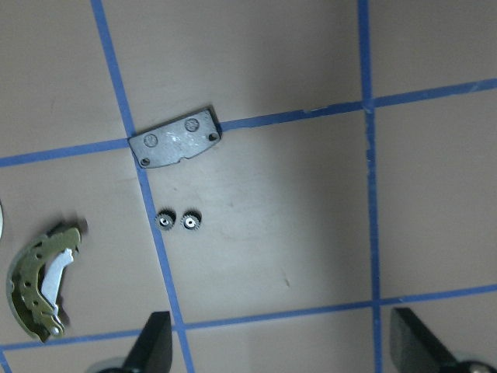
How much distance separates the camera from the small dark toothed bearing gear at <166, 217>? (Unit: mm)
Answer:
About 389 millimetres
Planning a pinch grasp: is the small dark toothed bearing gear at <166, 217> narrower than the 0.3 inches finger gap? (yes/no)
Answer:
No
